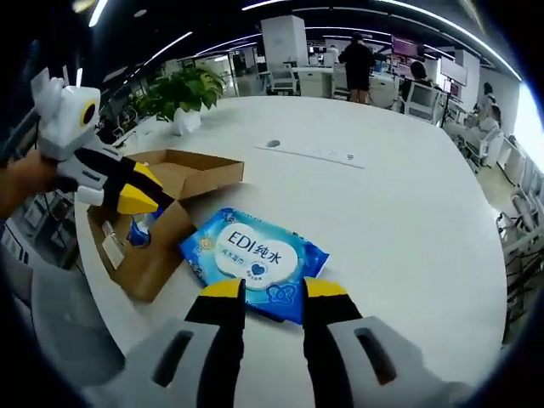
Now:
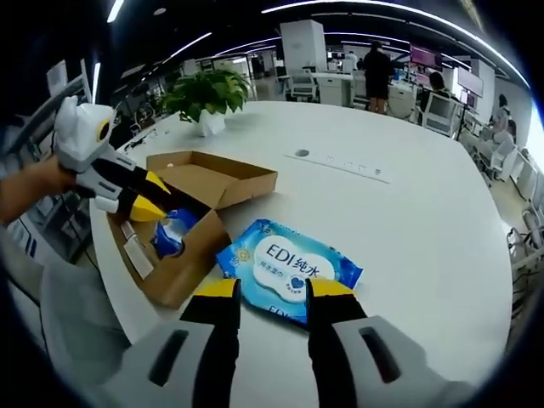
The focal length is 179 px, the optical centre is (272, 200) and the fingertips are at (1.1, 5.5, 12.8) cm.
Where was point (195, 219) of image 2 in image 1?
[161, 211]
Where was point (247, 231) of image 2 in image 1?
[211, 220]
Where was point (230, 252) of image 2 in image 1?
[194, 241]
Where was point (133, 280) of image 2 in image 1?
[108, 273]
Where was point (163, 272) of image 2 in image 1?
[134, 264]
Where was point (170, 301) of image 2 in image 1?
[143, 294]
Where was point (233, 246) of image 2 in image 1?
[196, 236]
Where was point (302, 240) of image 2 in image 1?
[264, 226]
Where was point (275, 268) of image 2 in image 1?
[236, 255]
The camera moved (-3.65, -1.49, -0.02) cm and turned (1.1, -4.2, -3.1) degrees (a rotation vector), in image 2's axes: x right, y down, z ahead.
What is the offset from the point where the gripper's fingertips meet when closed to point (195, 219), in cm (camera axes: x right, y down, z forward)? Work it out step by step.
Match in image 1: (161, 211)
Lens distortion: too large to triangulate
Depth by eye ~ 27.6 cm
Right of the camera ~ -12.6 cm
Down from the camera ~ 3.1 cm
Offset = (right, down, depth) - fingertips = (-12.6, 3.1, 27.6) - (1.1, 5.5, 12.8) = (-13.7, -2.4, 14.8) cm
Is that point where the fingertips would close? no
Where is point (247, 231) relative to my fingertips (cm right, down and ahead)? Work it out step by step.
Match in image 1: (211, 220)
Lens distortion: too large to triangulate
Depth by eye ~ 25.6 cm
Right of the camera = (x - centre x) * depth / focal length = (247 - 272) * 25.6 / 179 = -3.6 cm
Down from the camera = (y - centre y) * depth / focal length = (231 - 200) * 25.6 / 179 = 4.4 cm
Offset = (right, down, depth) - fingertips = (-3.6, 4.4, 25.6) - (1.1, 5.5, 12.8) = (-4.7, -1.1, 12.8) cm
Is that point where the fingertips would close? no
